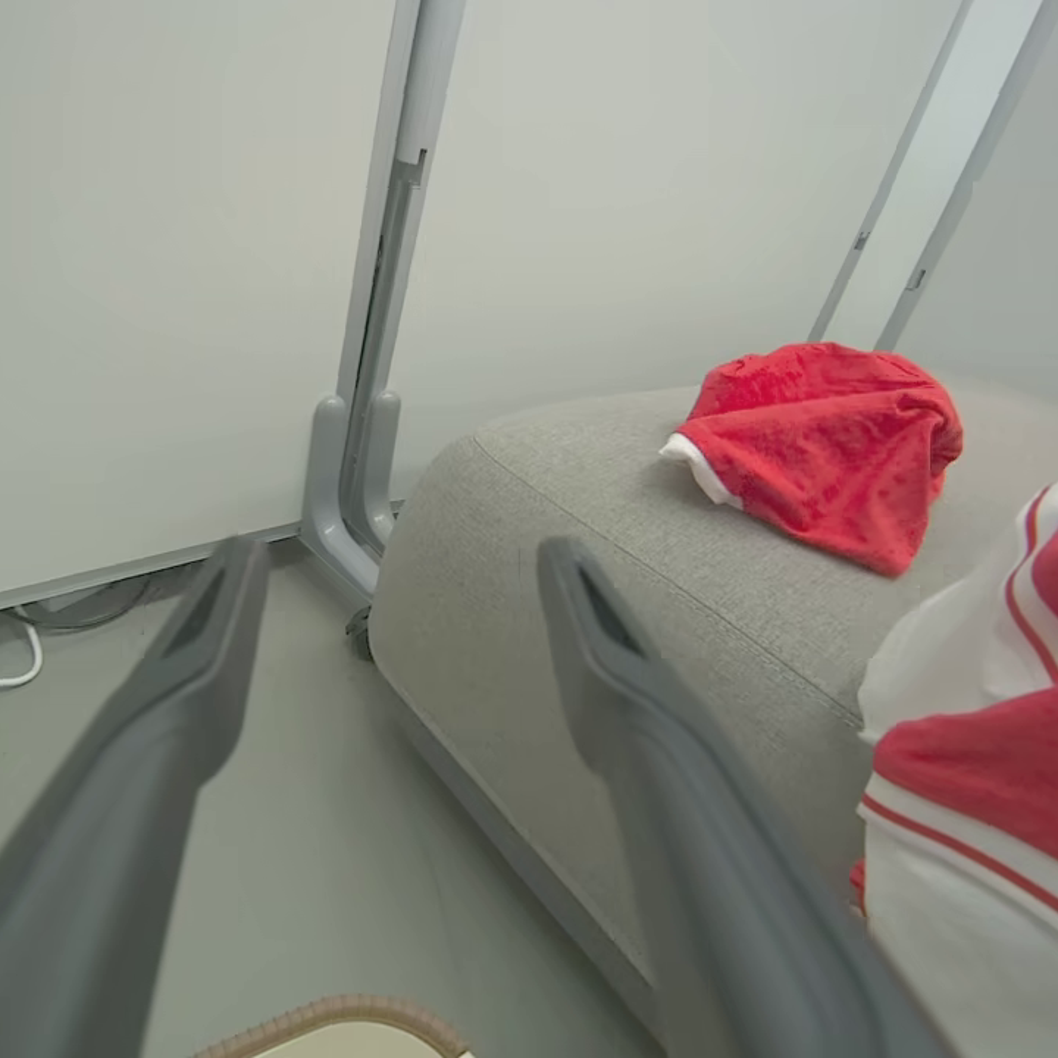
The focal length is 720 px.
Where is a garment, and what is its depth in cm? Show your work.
Position in the image: (814, 443)
Opposite edges: (703, 385), (940, 487)
Size in the image = sqrt((940 - 703)^2 + (487 - 385)^2) = 258 px
Real size ≈ 15.8 cm
Depth = focal length * real size / size in the image = 720 * 15.8 / 258 = 44.1 cm
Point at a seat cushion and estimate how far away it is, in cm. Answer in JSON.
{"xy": [769, 619], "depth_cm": 37.9}
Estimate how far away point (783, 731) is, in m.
0.351
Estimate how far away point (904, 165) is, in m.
1.294
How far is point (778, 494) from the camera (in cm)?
41.9
